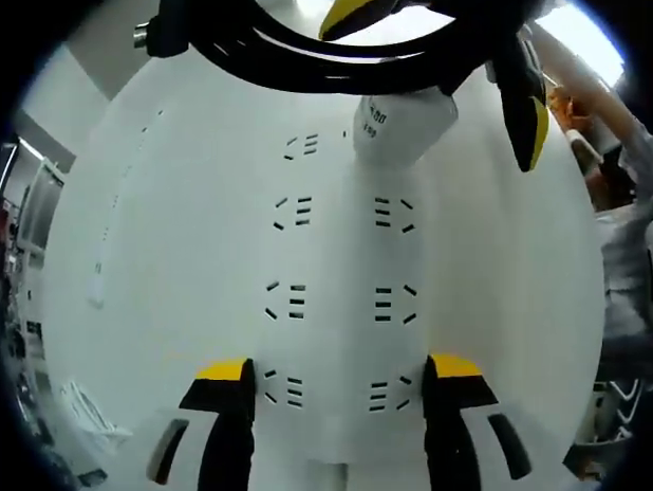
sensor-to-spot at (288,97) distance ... 18 centimetres
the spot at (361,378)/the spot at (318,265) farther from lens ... The spot at (318,265)
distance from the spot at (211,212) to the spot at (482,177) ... 21 centimetres
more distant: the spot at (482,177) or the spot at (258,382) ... The spot at (482,177)
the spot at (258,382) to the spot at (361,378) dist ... 5 centimetres
